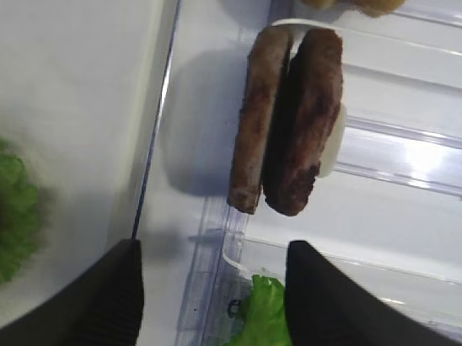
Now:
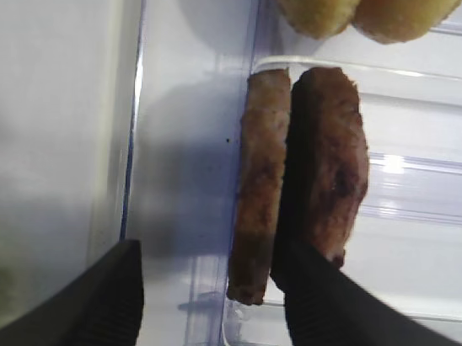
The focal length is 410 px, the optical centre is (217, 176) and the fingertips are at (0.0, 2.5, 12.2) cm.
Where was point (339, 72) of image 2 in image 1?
[331, 32]
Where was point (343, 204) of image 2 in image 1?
[319, 121]
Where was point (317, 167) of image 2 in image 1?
[303, 94]
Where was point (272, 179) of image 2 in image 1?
[267, 97]
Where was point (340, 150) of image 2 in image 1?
[320, 80]
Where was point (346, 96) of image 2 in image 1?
[331, 44]
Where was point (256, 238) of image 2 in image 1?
[251, 145]
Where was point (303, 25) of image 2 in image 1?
out of view
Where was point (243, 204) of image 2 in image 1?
[243, 117]
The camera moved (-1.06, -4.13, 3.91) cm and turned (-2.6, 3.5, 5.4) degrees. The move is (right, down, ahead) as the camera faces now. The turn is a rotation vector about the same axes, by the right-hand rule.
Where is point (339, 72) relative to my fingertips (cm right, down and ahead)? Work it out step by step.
Same point in image 1: (331, 32)
Lens distortion: small
Corrected for the turn = (331, 32) rotated by (2.6, -3.5, -5.4) degrees = (291, 4)
Parallax in y = 4 - 72 = -68 px
Pixels from centre = 4 - 176 = -172 px
Depth = (focal length · move down - pixels from centre · move ahead) / parallax = (410 · (-4.13) - (-172) · 3.91) / (-68) = (-1693.3 - (-672.52)) / (-68) = -1020.78 / (-68) = 15.0 cm
Right of the camera = (x - centre x) · depth / focal length = (339 - 217) · 15.0 / 410 = 4.5 cm
Down from the camera = (y - centre y) · depth / focal length = (72 - 176) · 15.0 / 410 = -3.8 cm
From the fingertips = (right, down, depth) - fingertips = (4.5, -3.8, 15.0) - (0.0, 2.5, 12.2) = (4.5, -6.3, 2.8) cm
Is that point where the fingertips would close? no
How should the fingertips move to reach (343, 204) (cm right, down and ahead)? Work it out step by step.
Same point in image 1: (319, 121)
Lens distortion: small
Corrected for the turn = (319, 121) rotated by (2.6, -3.5, -5.4) degrees = (287, 95)
Parallax in y = 95 - 204 = -109 px
Pixels from centre = 95 - 176 = -81 px
Depth = (focal length · move down - pixels from centre · move ahead) / parallax = (410 · (-4.13) - (-81) · 3.91) / (-109) = (-1693.3 - (-316.71)) / (-109) = -1376.59 / (-109) = 12.6 cm
Right of the camera = (x - centre x) · depth / focal length = (343 - 217) · 12.6 / 410 = 3.9 cm
Down from the camera = (y - centre y) · depth / focal length = (204 - 176) · 12.6 / 410 = 0.9 cm
From the fingertips = (right, down, depth) - fingertips = (3.9, 0.9, 12.6) - (0.0, 2.5, 12.2) = (3.9, -1.6, 0.4) cm
Is that point where the fingertips would close? maybe
